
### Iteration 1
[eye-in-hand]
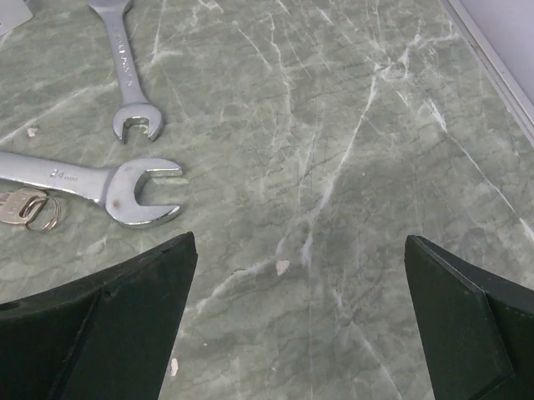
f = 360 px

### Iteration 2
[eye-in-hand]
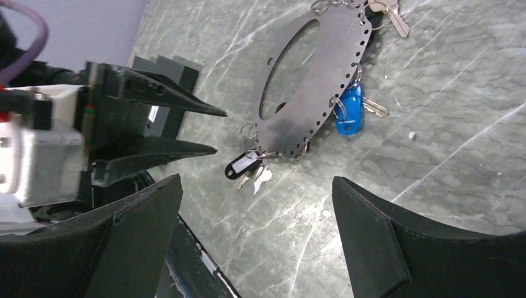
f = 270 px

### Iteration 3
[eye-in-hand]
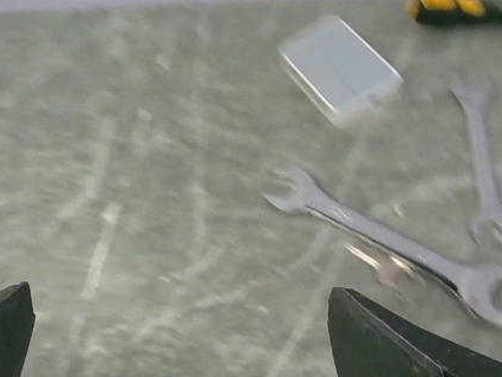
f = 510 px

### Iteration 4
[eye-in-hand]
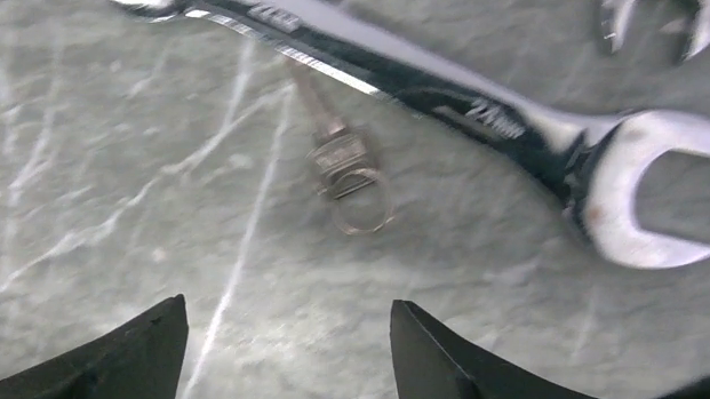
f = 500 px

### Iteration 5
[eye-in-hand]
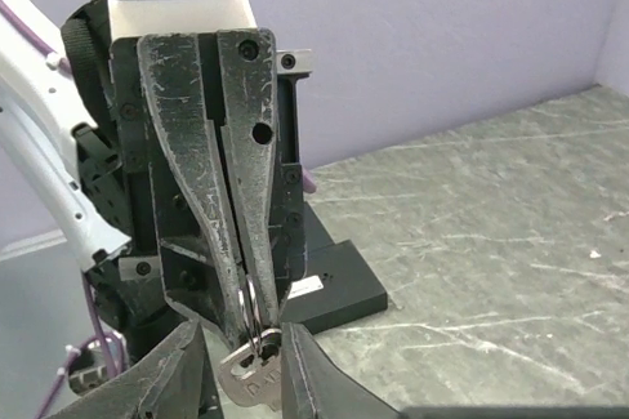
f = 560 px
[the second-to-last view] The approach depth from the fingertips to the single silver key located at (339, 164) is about 0.05 metres.
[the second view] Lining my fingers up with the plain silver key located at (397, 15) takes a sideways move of 0.11 metres to the right.
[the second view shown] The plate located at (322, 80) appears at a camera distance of 0.25 metres.
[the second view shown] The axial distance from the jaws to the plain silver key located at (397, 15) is 0.14 metres.
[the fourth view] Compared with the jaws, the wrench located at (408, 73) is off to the right.
